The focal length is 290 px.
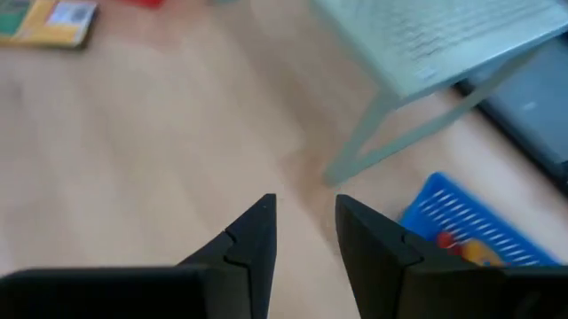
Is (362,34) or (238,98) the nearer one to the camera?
(362,34)

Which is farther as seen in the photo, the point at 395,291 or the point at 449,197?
the point at 449,197

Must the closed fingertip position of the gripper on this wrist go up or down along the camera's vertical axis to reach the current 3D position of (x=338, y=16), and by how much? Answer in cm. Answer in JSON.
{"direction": "up", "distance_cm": 11.7}

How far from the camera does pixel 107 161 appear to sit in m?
0.280

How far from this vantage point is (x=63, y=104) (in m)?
0.299

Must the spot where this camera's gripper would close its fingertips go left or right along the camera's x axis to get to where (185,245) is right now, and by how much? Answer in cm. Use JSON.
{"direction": "left", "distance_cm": 9.8}

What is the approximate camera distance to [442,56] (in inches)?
7.77

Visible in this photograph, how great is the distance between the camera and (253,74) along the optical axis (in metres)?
0.360

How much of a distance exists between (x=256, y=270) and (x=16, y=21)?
432 millimetres

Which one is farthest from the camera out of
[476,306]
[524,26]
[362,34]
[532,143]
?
[532,143]

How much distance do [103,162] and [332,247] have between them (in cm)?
23.8

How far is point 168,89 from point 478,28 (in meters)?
0.303

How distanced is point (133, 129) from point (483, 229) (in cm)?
36.2

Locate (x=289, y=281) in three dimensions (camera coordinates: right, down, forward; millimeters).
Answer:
(6, 111, 260)

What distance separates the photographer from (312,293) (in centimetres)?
25.8

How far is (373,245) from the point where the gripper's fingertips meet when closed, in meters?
0.038

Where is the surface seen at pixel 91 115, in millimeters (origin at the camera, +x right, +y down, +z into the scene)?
(-200, -45, 299)

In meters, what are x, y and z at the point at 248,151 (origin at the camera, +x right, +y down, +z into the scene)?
(-0.036, -0.008, 0.311)

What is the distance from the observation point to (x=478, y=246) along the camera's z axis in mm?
274

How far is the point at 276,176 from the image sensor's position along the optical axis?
303mm

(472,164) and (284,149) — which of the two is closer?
(284,149)

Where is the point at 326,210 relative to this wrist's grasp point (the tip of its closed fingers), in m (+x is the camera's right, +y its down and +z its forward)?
(0.034, 0.034, 0.187)

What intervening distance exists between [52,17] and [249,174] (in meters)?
0.299

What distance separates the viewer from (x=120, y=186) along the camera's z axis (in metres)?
0.272

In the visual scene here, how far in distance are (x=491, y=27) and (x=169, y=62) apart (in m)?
0.325

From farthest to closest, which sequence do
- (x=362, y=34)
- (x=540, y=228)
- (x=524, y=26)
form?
1. (x=540, y=228)
2. (x=524, y=26)
3. (x=362, y=34)

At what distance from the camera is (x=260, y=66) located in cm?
36.7
